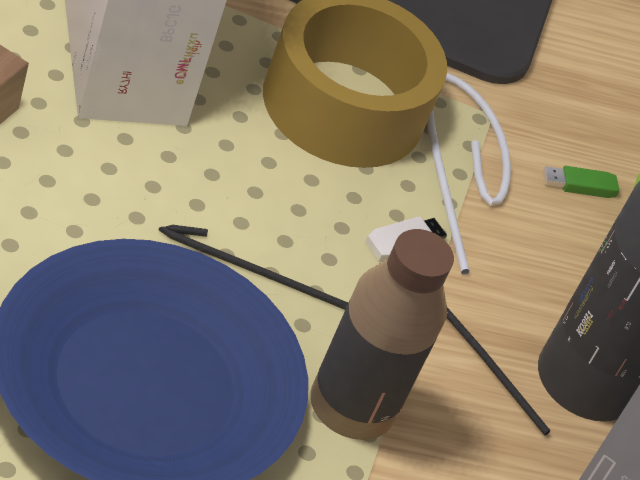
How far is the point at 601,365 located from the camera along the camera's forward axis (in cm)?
104.9

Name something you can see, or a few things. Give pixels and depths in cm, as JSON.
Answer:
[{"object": "bottle", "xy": [384, 338], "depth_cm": 96.7}]

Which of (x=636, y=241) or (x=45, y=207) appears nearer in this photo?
(x=636, y=241)

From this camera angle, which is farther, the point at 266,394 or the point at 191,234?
the point at 191,234

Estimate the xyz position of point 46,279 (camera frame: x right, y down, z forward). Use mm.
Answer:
(-141, 20, 1017)

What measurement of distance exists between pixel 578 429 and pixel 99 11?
1.139 ft

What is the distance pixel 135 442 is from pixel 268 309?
109 millimetres

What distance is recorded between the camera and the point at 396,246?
0.951 meters

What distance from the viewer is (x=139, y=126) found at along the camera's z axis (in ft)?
3.719

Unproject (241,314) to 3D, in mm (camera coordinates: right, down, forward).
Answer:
(-42, 39, 1042)

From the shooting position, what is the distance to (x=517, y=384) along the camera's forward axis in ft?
3.553

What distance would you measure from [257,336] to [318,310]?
54 mm

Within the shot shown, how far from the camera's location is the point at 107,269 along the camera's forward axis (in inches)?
40.83

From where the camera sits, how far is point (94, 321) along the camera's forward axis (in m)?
1.025

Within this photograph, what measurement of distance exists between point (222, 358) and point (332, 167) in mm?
171

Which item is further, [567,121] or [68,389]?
[567,121]

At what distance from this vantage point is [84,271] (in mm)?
1031

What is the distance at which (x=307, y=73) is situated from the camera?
1.129 m
